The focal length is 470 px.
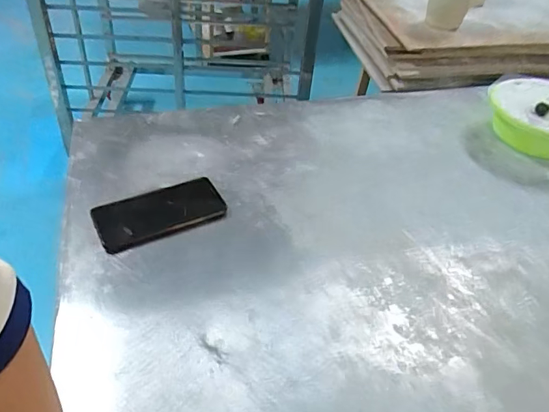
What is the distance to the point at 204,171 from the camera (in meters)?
0.659

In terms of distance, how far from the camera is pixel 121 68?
7.261 feet

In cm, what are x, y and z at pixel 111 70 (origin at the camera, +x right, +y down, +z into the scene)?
(-79.5, -65.7, 223.8)

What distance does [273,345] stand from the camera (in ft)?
1.524

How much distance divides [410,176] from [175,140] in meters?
0.358

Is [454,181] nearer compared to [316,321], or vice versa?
[316,321]

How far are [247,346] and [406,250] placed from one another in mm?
235

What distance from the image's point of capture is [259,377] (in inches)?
17.39

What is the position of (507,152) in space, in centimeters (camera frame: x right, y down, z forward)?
(35.3, -8.2, 73.2)

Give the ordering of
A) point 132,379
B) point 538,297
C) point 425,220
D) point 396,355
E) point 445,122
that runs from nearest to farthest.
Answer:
point 132,379 → point 396,355 → point 538,297 → point 425,220 → point 445,122

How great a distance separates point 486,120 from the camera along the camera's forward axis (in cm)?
79.9

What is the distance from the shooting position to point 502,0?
107.0 cm

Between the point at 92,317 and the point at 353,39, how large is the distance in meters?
1.034

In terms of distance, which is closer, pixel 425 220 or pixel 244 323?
pixel 244 323

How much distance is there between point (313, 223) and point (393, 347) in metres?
0.181

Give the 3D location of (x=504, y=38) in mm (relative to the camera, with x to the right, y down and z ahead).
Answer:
(439, -321, 921)

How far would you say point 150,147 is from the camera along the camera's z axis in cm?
70.1

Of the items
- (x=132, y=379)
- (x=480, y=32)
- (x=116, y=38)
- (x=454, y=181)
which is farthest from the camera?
(x=116, y=38)

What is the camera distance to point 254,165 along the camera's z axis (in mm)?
686

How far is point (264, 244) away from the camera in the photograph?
56.9cm

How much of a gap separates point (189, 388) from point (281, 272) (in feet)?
0.546

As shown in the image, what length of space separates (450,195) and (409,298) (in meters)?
0.193

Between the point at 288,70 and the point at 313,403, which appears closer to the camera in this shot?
the point at 313,403
